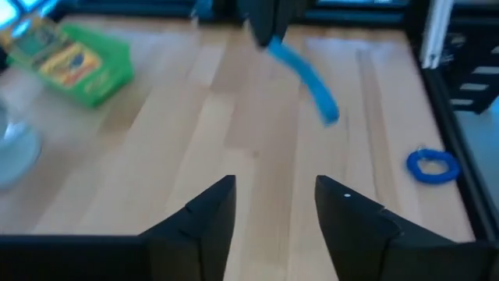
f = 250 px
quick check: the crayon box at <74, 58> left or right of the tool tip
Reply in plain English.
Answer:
The lateral correction needed for the crayon box at <74, 58> is to the left.
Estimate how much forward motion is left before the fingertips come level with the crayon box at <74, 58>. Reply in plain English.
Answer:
Looking down the gripper's axis, the fingertips are behind the crayon box at <74, 58> by 12.7 in.
